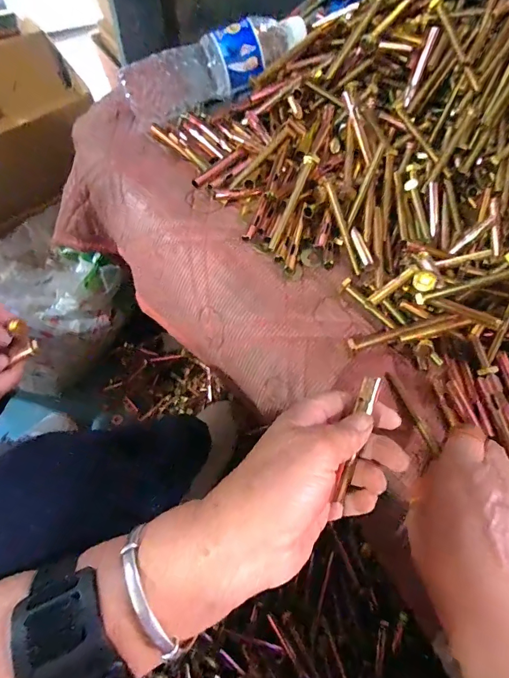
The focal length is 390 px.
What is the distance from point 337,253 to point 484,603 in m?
0.314

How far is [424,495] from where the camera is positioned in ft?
0.870

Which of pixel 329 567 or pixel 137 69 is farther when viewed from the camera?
pixel 329 567

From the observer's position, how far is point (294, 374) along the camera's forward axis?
36.6 cm

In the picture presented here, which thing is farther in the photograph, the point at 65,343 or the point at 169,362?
the point at 169,362

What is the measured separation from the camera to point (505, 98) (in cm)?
41.5

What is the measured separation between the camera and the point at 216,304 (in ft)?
1.311

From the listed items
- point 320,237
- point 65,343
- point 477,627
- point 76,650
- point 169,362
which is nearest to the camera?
point 76,650

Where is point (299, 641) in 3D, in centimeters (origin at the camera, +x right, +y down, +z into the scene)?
(5.4, 36.5, 47.2)

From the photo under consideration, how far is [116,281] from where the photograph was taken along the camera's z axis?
2.290 feet

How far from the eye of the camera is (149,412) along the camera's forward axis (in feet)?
2.621

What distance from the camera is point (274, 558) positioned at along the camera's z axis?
18.9cm

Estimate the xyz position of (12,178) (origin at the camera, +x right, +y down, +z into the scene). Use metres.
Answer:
(-0.433, -0.288, 0.706)

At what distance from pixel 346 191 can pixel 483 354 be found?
0.205m

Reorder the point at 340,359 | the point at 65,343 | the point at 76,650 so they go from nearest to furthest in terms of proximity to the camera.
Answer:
the point at 76,650 → the point at 340,359 → the point at 65,343

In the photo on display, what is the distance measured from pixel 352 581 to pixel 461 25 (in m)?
0.661

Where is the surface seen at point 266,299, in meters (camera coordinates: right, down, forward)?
(0.011, -0.039, 0.385)

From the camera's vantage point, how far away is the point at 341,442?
0.217 meters

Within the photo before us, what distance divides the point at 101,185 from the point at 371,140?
12.44 inches

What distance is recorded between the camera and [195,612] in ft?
0.591

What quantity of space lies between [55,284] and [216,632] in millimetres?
614

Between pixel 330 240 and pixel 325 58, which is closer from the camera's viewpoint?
pixel 330 240

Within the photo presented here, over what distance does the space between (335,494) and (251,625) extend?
37.1cm
